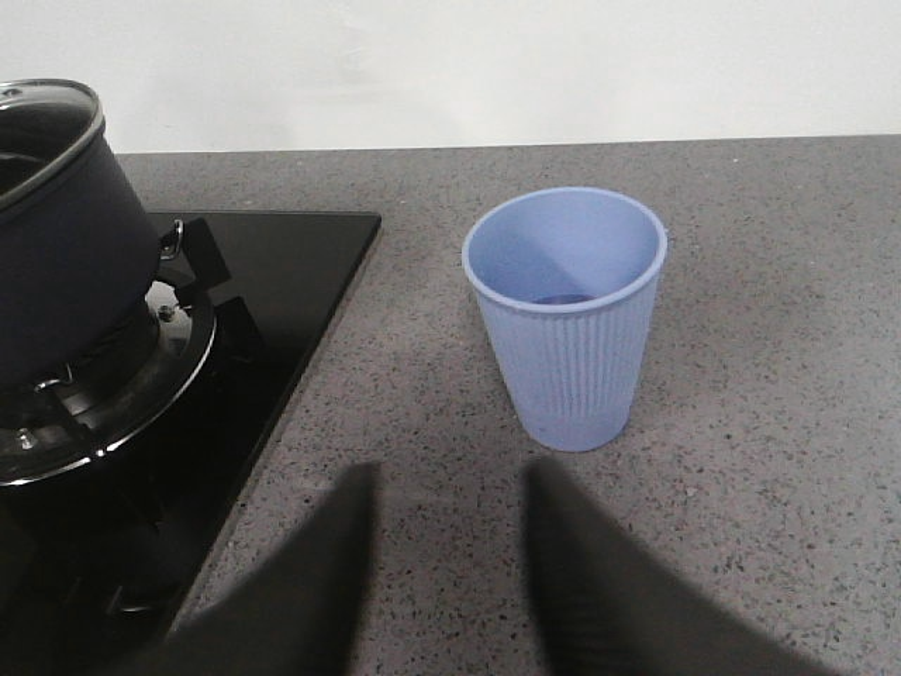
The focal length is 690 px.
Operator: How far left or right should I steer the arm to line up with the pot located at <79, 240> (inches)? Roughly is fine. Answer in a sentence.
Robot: Measured left/right from the fingertips, the pot located at <79, 240> sits 7 in to the left.
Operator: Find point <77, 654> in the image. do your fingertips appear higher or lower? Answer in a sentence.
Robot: The fingertips are higher in the image.
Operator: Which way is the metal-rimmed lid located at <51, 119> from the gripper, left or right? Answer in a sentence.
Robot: The lateral correction needed for the metal-rimmed lid located at <51, 119> is to the left.
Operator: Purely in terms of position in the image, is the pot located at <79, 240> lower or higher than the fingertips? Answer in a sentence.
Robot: In the image, the pot located at <79, 240> appears higher than the fingertips.
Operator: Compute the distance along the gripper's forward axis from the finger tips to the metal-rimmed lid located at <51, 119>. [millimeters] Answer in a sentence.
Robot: Depth-wise, along the approach, the metal-rimmed lid located at <51, 119> lies in front of the fingers by 268 mm.
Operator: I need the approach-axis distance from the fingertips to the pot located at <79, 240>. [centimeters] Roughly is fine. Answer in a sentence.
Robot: Looking down the gripper's axis, the fingertips are behind the pot located at <79, 240> by 22 cm.
